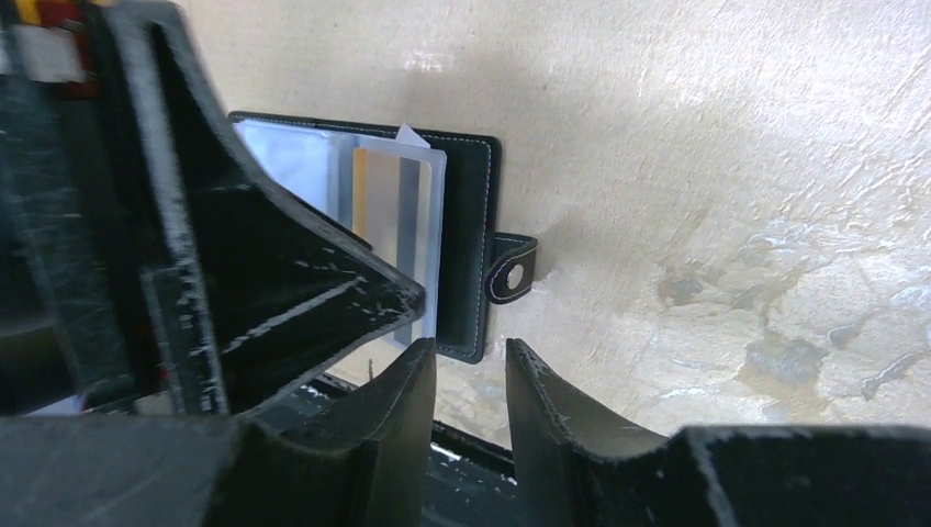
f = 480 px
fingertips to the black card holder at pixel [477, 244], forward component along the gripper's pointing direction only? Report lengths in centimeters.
6.9 centimeters
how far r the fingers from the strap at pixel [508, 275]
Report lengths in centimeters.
5.1 centimeters
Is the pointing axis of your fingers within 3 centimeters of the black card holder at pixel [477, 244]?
Yep
